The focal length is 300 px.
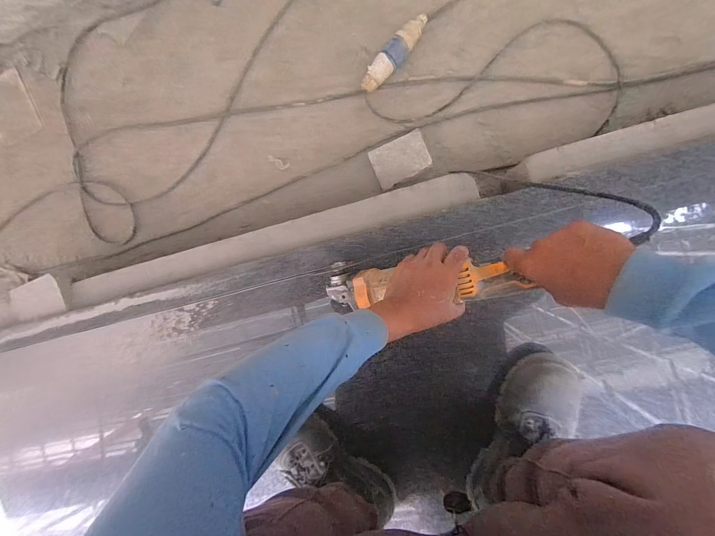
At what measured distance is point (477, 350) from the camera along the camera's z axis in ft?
1.791

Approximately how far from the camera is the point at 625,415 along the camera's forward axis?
1.687 feet

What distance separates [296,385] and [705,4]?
1055 mm

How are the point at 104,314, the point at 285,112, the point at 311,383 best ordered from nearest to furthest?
the point at 311,383 < the point at 104,314 < the point at 285,112

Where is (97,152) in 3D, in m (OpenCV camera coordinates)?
(-0.707, -0.314, 0.819)

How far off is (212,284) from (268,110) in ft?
1.508

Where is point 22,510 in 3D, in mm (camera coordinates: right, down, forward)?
(-792, 575, 712)

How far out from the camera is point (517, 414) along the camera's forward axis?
48.1 cm

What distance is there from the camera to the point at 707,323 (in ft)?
0.753

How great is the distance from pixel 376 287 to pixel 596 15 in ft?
2.553

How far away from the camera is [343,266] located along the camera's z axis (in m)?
0.515

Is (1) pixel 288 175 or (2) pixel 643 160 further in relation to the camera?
(1) pixel 288 175

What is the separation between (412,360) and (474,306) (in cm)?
15.2

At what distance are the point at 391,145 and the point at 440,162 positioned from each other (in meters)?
0.123

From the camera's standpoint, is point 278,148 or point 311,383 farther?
point 278,148

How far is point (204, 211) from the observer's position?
83.6 centimetres

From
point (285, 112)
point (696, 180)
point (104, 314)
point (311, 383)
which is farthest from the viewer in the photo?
point (285, 112)

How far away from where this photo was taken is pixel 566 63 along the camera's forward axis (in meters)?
0.644

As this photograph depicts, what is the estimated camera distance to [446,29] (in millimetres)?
685

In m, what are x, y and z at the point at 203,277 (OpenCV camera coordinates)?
(-0.316, 0.018, 0.615)

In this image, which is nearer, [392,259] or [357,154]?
[392,259]

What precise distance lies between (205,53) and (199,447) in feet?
3.078

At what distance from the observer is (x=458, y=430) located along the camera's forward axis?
54.1 cm
